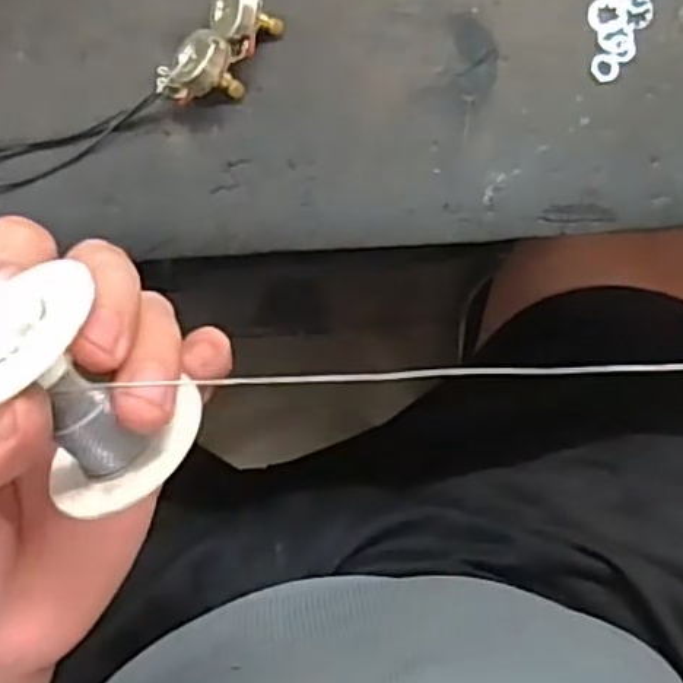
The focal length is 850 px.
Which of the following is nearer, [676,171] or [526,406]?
[676,171]

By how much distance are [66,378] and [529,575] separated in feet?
1.103

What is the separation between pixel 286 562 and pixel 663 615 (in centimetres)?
21.7

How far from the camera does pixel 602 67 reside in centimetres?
35.9

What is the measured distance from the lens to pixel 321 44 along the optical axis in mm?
349

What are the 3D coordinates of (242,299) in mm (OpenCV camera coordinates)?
(-123, -53, 1066)

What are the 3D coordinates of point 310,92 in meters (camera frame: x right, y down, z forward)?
(-0.013, -0.102, 0.347)

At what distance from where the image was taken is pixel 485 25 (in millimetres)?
356

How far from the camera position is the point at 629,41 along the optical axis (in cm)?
35.9

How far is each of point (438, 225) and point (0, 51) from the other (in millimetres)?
187

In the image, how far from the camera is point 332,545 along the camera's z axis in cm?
48.9

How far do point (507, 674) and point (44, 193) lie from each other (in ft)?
0.905

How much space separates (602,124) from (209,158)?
0.165 metres

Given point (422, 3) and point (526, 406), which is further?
point (526, 406)

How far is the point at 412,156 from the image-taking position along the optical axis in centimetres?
34.8

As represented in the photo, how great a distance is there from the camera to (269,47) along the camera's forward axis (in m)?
0.346

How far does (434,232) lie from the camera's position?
0.348m

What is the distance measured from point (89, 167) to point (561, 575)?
1.113ft

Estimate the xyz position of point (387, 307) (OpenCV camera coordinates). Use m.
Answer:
(0.058, -0.044, 1.061)

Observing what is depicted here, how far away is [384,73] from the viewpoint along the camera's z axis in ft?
1.149
